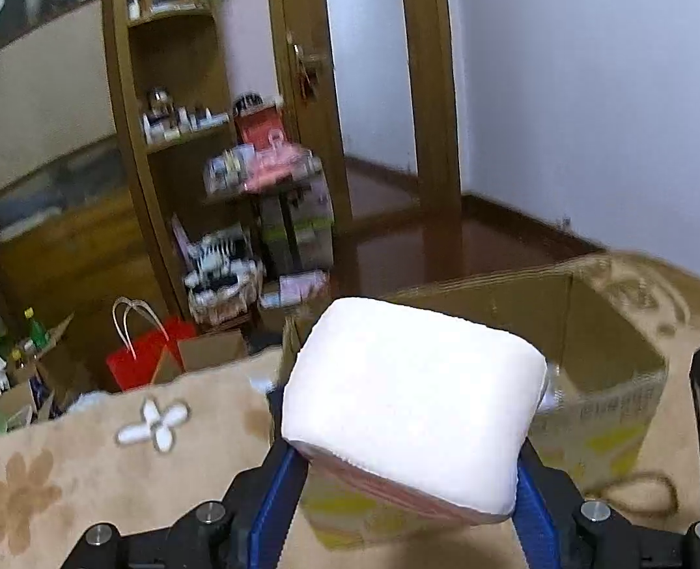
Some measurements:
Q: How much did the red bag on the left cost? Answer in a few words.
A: Can't tell from the photo.
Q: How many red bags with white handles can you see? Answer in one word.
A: One
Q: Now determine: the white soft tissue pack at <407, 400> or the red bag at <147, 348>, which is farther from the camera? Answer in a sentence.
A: The red bag is further.
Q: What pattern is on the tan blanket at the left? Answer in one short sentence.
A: It has flower shapes in white and brown.
